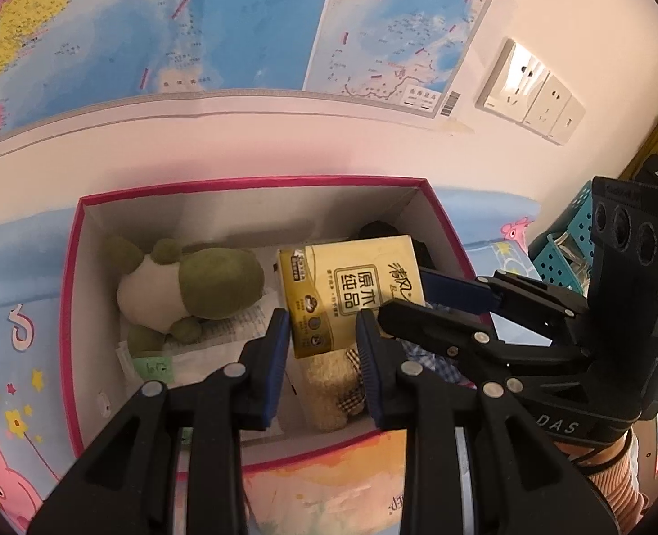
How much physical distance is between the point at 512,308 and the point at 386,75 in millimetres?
190

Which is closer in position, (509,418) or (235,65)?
(509,418)

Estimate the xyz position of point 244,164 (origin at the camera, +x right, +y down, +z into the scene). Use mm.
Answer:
(-72, -87, 216)

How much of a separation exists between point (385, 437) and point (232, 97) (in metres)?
0.26

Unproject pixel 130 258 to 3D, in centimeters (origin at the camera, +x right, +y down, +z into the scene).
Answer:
(-13.9, -0.4, 15.8)

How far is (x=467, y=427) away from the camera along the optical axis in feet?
0.22

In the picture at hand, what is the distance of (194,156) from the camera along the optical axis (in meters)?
0.19

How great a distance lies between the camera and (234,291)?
0.18 meters

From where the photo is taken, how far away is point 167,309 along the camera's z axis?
0.553ft

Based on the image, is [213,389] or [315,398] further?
[315,398]

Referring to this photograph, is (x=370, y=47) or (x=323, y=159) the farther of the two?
(x=323, y=159)

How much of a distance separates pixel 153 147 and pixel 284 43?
12.6 cm

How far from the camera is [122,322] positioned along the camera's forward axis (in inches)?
7.17

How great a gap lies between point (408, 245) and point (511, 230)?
417 millimetres

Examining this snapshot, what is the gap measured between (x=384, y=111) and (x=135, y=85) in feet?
0.65

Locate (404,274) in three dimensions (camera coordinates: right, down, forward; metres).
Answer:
(0.039, 0.004, 0.140)

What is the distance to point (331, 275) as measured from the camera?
13.1 centimetres

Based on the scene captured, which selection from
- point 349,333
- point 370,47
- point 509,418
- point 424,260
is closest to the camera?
point 509,418

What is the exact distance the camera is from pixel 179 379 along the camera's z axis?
152 millimetres

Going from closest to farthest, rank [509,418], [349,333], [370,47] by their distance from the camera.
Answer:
[509,418], [349,333], [370,47]

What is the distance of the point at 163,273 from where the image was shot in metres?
0.17

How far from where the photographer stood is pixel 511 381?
0.242ft

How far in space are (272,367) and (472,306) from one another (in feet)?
0.39
